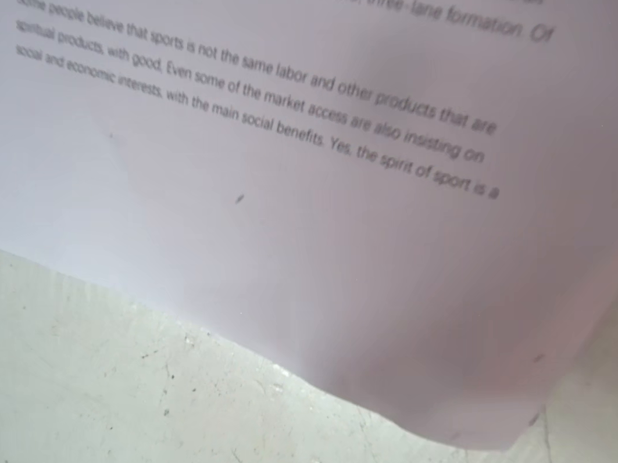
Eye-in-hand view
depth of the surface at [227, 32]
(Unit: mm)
around 111mm
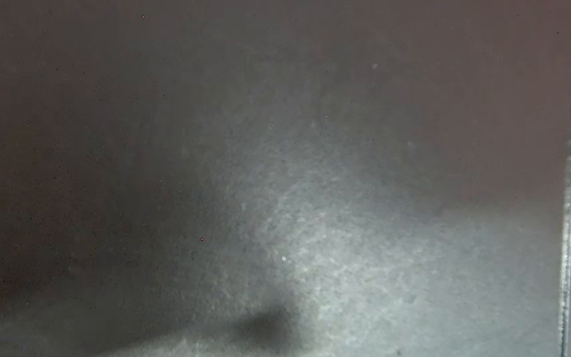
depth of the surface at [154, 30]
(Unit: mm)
around 81mm
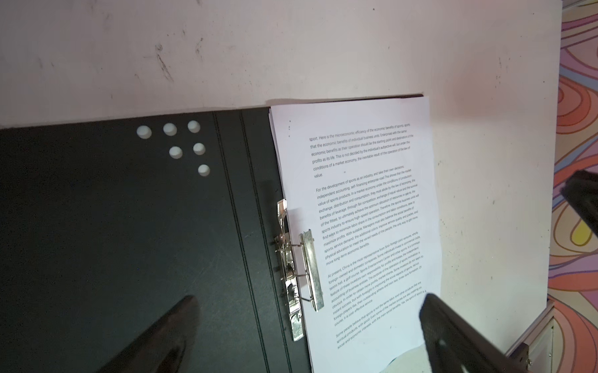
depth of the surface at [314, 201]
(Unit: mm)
around 211mm
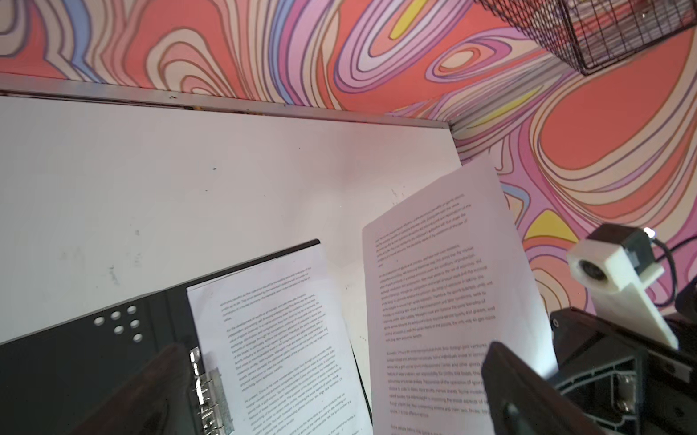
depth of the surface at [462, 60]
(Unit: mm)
around 609mm
